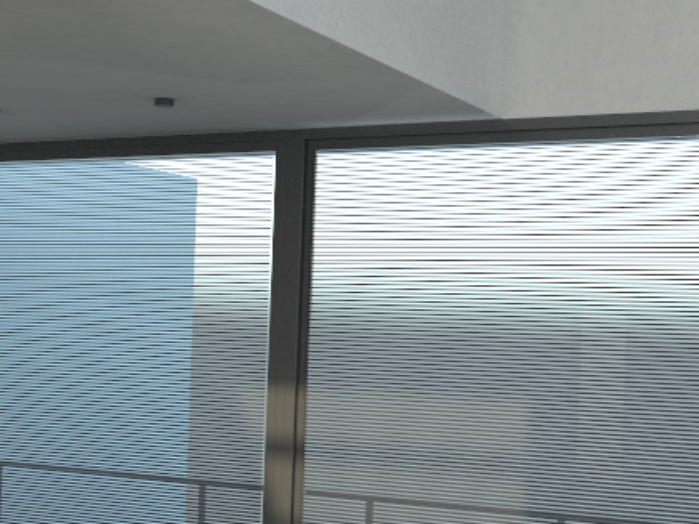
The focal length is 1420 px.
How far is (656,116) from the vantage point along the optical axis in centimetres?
600

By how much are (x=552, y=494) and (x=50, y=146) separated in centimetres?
311

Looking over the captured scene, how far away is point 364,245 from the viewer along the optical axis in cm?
653

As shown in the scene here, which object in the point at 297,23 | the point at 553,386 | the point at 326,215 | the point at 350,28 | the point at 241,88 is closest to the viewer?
the point at 297,23

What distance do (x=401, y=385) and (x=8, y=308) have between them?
223 centimetres

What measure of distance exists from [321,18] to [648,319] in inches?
83.4

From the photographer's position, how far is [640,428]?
5.93 metres

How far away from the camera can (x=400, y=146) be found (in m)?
6.50

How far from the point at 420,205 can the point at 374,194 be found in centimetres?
23

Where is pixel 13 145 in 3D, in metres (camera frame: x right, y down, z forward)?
(-1.76, -0.62, 7.38)

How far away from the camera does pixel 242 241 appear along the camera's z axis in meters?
6.79

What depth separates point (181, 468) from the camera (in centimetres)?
685

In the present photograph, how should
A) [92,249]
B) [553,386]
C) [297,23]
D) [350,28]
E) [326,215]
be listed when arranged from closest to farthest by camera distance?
1. [297,23]
2. [350,28]
3. [553,386]
4. [326,215]
5. [92,249]

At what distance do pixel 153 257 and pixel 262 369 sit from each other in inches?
32.8

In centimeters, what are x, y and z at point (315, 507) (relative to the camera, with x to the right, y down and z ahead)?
(-16, 113, 652)

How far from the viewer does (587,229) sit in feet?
20.0

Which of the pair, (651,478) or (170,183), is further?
(170,183)

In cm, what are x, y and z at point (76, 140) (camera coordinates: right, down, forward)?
(-139, -62, 722)

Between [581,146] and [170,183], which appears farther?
[170,183]

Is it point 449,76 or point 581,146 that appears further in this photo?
point 581,146

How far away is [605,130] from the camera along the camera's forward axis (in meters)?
6.11

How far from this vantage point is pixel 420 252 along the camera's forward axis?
6.39 m

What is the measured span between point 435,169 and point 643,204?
3.02 feet
